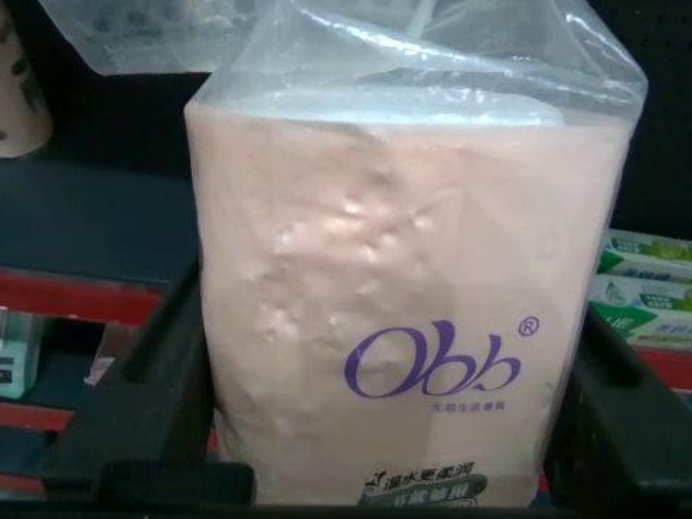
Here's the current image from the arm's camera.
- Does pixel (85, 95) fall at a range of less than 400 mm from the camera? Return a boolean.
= False
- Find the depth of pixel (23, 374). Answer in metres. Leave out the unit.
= 0.736
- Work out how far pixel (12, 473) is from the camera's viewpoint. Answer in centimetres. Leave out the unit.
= 99.2
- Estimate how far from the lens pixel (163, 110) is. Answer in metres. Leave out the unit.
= 0.527
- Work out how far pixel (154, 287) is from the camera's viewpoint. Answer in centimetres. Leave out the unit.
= 41.7
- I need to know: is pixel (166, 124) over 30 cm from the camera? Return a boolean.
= True
